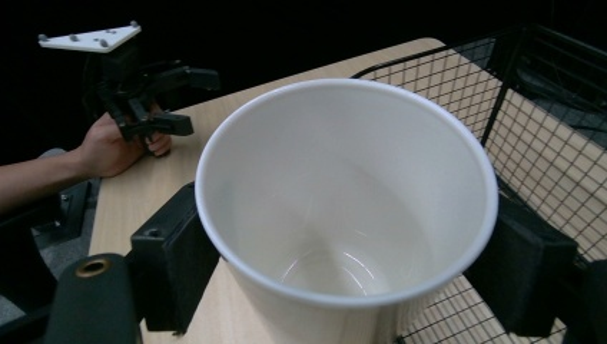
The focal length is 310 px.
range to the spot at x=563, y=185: 331mm.
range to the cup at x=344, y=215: 126mm.
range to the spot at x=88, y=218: 1360mm.
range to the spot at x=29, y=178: 398mm.
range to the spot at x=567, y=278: 62mm.
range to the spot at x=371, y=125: 92mm.
